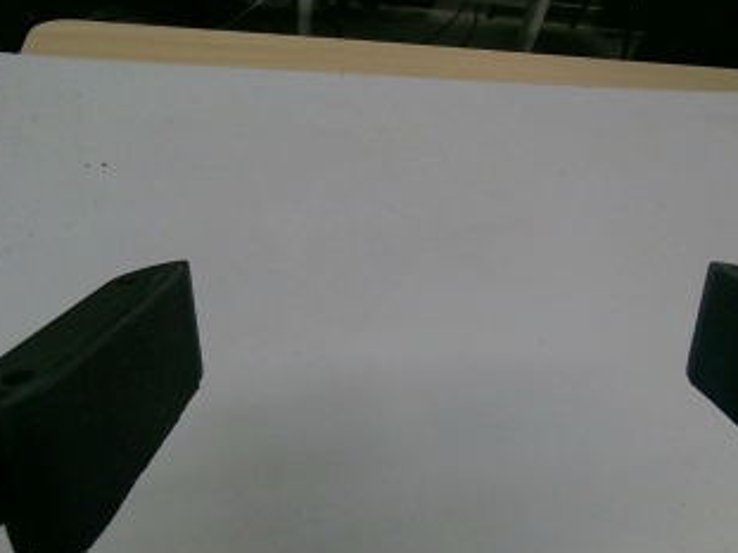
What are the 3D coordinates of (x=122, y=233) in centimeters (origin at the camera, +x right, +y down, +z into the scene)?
(-10.7, -1.9, 23.4)

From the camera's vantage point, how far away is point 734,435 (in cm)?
20.4

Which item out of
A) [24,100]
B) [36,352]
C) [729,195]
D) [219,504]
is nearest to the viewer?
[36,352]

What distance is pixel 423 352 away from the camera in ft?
0.697

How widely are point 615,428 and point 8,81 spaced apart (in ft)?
1.161

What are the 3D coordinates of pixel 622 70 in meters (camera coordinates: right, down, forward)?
(0.253, -0.206, 0.491)

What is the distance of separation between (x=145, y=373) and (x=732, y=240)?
0.336 meters

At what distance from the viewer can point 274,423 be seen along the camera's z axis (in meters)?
0.184

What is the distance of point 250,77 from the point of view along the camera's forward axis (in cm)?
33.9

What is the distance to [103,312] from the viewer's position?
7.4 centimetres

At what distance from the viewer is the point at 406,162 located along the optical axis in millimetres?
300

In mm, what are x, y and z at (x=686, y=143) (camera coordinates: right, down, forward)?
(239, -100, 367)

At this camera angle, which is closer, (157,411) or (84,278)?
(157,411)

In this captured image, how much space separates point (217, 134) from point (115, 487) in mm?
250

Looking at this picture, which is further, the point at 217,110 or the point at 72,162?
the point at 217,110

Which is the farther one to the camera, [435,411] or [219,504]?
[435,411]

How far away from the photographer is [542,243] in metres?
0.270

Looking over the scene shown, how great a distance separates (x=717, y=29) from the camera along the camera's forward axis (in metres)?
1.159

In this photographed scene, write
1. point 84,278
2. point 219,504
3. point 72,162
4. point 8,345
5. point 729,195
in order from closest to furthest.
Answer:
point 219,504 → point 8,345 → point 84,278 → point 72,162 → point 729,195

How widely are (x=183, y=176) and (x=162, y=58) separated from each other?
160 millimetres

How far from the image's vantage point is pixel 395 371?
8.07 inches

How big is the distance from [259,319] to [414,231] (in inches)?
3.62

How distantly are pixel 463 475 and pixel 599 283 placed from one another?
0.430 ft
